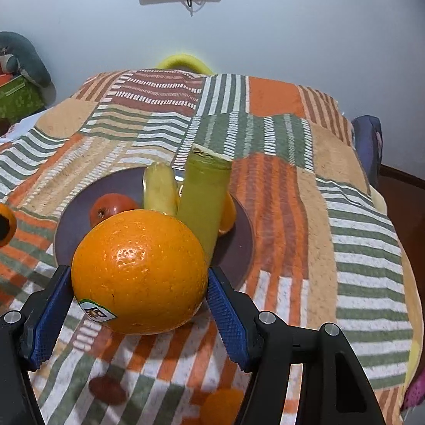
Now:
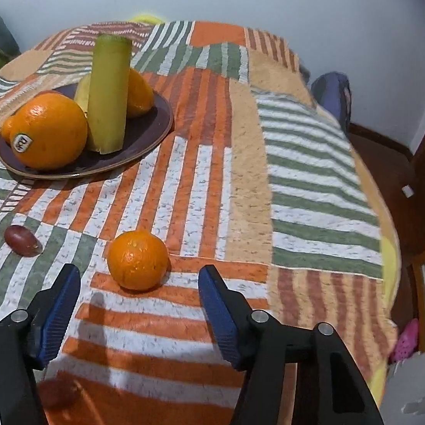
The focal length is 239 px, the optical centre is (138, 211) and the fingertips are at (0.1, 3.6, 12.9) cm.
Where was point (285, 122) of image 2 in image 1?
[352, 234]
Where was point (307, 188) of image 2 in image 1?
[365, 317]
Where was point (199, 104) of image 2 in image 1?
[274, 211]
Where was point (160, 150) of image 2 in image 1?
[246, 288]
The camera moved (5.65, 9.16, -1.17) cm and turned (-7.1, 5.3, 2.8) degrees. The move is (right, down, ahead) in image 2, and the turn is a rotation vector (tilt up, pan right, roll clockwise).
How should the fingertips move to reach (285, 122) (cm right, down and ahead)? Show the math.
Same point in image 1: (352, 234)
Lens distortion: too large to triangulate
Depth ≈ 22.2 cm
Right of the camera ≈ 16.9 cm
Down from the camera ≈ -10.2 cm
From the fingertips = (right, down, depth) - fingertips = (16.9, -10.2, 22.2) - (0.1, 3.6, 12.9) = (16.8, -13.8, 9.3) cm
Between the fingers? no
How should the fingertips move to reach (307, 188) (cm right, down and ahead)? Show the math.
Same point in image 1: (365, 317)
Lens distortion: too large to triangulate
Depth ≈ 17.0 cm
Right of the camera ≈ 14.8 cm
Down from the camera ≈ -2.0 cm
From the fingertips = (right, down, depth) - fingertips = (14.8, -2.0, 17.0) - (0.1, 3.6, 12.9) = (14.7, -5.6, 4.1) cm
Between the fingers? no
